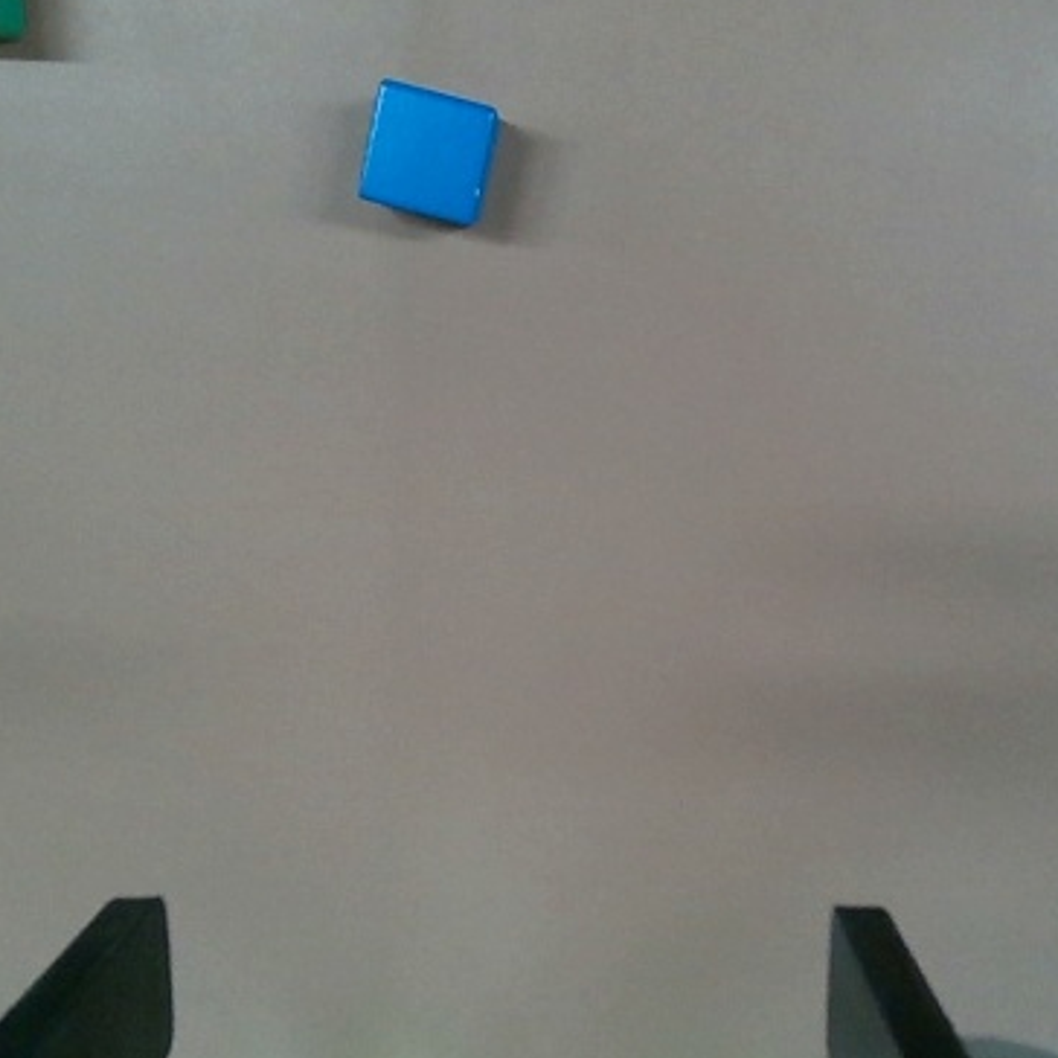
> the blue cube at [434, 140], width
5.2 centimeters
> What's the depth to the blue cube at [434, 140]?
47.1 centimeters
